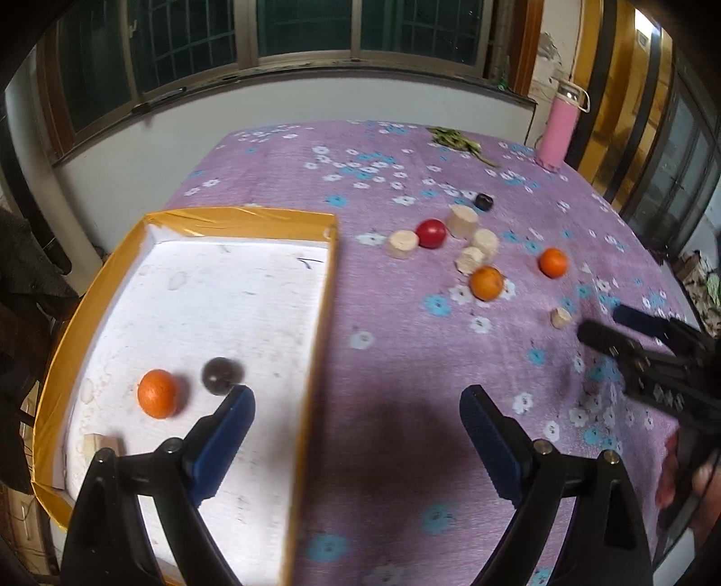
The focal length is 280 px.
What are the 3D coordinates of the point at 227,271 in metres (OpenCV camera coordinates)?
(-0.122, -0.037, 0.242)

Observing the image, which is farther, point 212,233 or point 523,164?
point 523,164

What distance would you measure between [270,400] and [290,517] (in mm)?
86

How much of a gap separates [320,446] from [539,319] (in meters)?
0.22

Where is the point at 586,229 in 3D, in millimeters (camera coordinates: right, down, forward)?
(396, -138, 337)

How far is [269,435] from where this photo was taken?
0.16m

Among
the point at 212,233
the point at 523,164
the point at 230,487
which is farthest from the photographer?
the point at 523,164

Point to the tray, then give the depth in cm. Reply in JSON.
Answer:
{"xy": [244, 215], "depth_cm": 24.3}

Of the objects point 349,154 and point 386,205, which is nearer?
point 386,205

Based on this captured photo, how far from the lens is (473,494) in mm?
141

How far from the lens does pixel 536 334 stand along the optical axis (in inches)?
8.45

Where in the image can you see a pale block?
[101, 442]

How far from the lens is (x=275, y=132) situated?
0.47 metres

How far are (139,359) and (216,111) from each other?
1.24 metres

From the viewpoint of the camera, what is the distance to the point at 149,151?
92.8cm

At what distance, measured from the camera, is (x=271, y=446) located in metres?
0.16

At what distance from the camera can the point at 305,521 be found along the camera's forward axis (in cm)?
13.1

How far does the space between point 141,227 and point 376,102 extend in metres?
1.15

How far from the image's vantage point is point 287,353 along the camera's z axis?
200 mm
